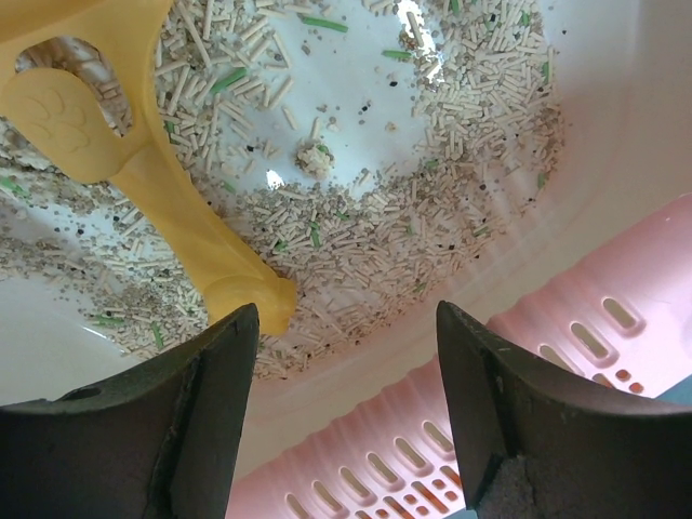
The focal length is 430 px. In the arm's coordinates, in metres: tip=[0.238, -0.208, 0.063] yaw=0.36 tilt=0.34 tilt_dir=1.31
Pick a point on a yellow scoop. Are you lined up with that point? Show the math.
Yellow scoop: at (51, 107)
Going straight down, the gripper lands at: (323, 242)
Offset right in the picture ≈ -0.068 m
Offset up in the picture ≈ 0.076 m
Picture right, in the arm's axes = (cos(yaw), sin(yaw)) = (cos(0.36), sin(0.36)) = (0.936, 0.352)
Picture up, in the arm's axes = (-sin(yaw), cos(yaw)) = (-0.352, 0.936)
Move = offset right × picture right + offset up × picture up = -0.068 × (0.936, 0.352) + 0.076 × (-0.352, 0.936) = (-0.090, 0.047) m
New position = tip + move = (0.238, -0.208) + (-0.090, 0.047) = (0.148, -0.161) m
Length of the move = √((-0.090)² + 0.047²) = 0.102 m
Lined up (within 0.02 m)? 0.102 ≥ 0.02, so no
